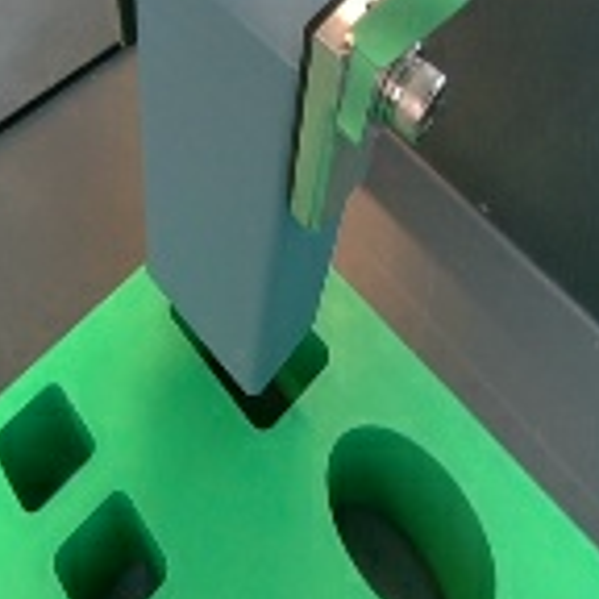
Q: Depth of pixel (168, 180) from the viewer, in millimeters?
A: 165
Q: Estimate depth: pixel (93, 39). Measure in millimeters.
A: 353
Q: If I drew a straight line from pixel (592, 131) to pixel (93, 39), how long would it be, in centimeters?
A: 25.4
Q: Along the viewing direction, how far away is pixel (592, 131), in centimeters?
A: 28.3
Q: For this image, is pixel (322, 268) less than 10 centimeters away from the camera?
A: No.
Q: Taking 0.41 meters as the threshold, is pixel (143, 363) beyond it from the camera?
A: No.
